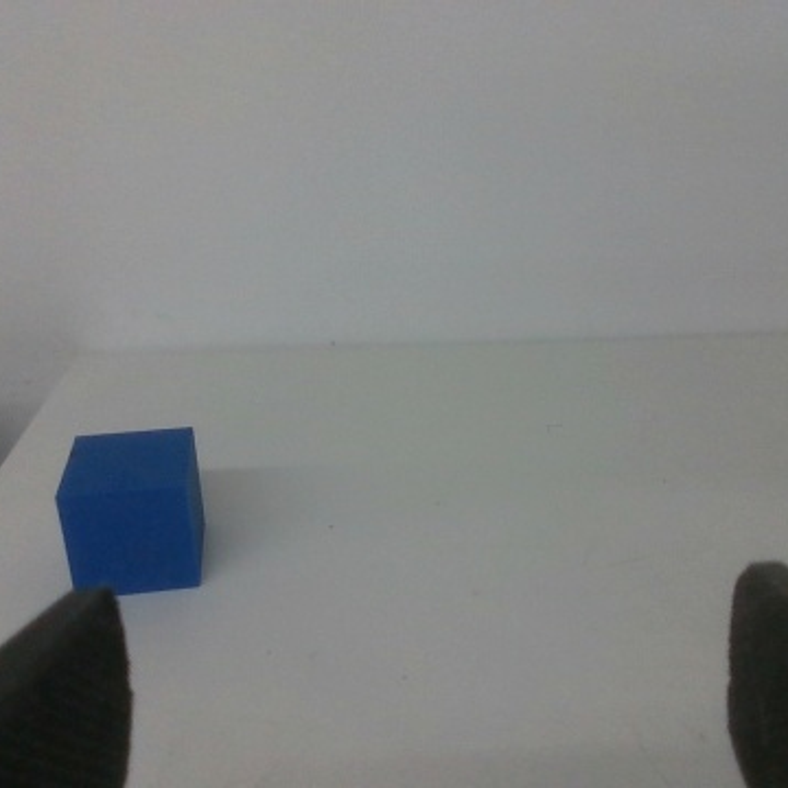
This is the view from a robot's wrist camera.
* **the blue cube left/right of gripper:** left
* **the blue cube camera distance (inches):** 15.7
